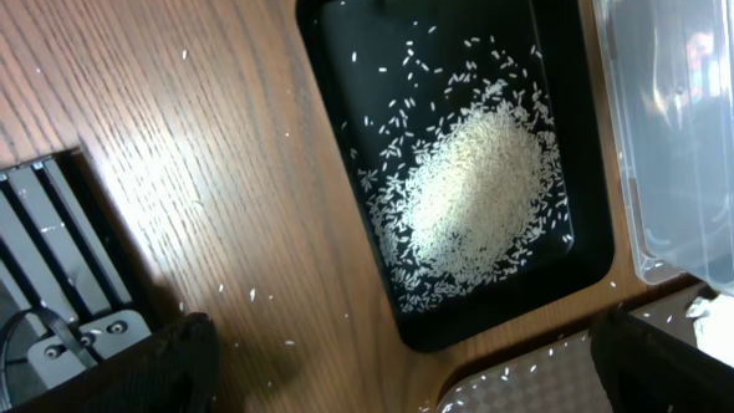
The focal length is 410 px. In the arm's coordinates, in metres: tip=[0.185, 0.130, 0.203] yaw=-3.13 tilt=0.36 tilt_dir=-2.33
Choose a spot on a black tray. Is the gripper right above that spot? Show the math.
Black tray: at (363, 3)
Spot straight below the gripper: (325, 179)
Offset right in the picture ≈ 0.029 m
Offset up in the picture ≈ 0.124 m
Picture right, in the arm's axes = (cos(yaw), sin(yaw)) = (cos(-3.13), sin(-3.13)) = (-1.000, -0.012)
Picture up, in the arm's axes = (-sin(yaw), cos(yaw)) = (0.012, -1.000)
Move = offset right · picture right + offset up · picture up = 0.029 · (-1.000, -0.012) + 0.124 · (0.012, -1.000) = (-0.028, -0.124) m
Goal = tip + move = (0.185, 0.130) + (-0.028, -0.124) = (0.157, 0.006) m
Distance to move = √((-0.028)² + (-0.124)²) = 0.127 m
Lined up (within 0.02 m)? 0.127 ≥ 0.02, so no
